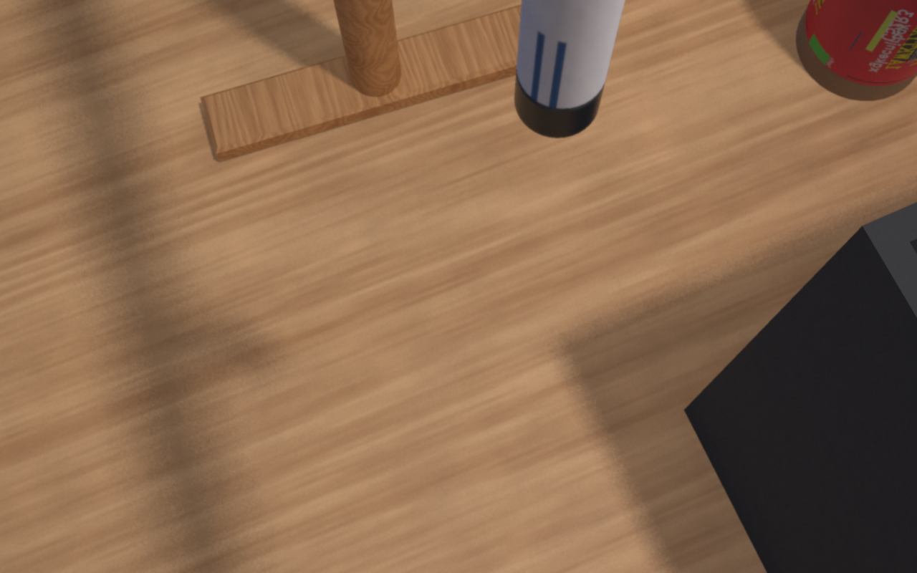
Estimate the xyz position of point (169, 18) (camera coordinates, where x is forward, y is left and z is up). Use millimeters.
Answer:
(517, 139, 129)

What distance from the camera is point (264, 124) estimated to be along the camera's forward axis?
0.486 meters

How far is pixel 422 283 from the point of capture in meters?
0.475

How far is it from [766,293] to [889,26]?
0.121m

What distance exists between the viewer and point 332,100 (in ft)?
1.606

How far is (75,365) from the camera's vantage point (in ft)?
1.528

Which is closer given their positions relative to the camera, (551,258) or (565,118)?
(565,118)

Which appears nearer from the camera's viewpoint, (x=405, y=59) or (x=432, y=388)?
(x=432, y=388)

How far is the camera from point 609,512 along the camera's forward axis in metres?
0.444

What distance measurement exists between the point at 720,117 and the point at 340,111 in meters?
0.175

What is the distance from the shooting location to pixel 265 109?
488 millimetres

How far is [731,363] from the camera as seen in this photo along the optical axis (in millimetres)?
373

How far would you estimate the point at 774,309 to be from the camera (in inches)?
18.47

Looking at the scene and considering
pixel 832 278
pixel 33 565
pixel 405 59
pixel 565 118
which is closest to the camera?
pixel 565 118

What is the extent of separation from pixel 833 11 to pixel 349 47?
208mm

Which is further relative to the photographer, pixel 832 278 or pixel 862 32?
pixel 862 32

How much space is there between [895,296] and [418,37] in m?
0.303

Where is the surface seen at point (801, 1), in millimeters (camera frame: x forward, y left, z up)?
(515, -164, 137)

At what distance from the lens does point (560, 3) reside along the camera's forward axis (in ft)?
0.378

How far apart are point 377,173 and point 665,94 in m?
0.139

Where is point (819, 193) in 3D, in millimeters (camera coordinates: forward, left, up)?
(485, -163, 42)

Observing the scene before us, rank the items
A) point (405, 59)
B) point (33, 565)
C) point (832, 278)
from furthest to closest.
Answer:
point (405, 59), point (33, 565), point (832, 278)

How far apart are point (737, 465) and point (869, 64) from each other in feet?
0.620
